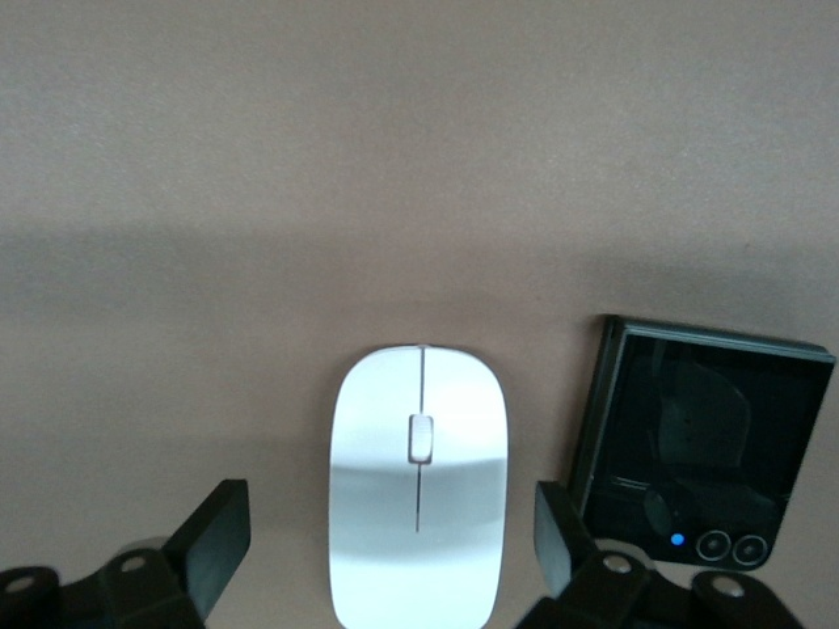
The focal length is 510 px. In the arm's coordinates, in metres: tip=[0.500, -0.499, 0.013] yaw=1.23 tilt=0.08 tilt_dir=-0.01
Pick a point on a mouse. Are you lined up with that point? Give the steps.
Mouse: at (417, 448)
Going straight down, the gripper lands at: (391, 512)
Gap right in the image ≈ 0.009 m
Gap up in the image ≈ 0.023 m
Image right, in the arm's axes = (cos(yaw), sin(yaw)) = (cos(1.23), sin(1.23)) = (0.334, 0.942)
Image up, in the arm's axes = (-sin(yaw), cos(yaw)) = (-0.942, 0.334)
Move = gap right * image right + gap up * image up = 0.009 * (0.334, 0.942) + 0.023 * (-0.942, 0.334) = (-0.019, 0.016) m
Goal = tip + move = (0.500, -0.499) + (-0.019, 0.016) = (0.481, -0.483) m
Distance to move = sqrt((-0.019)^2 + 0.016^2) = 0.025 m
Lined up (within 0.02 m)? 0.025 >= 0.02, so no
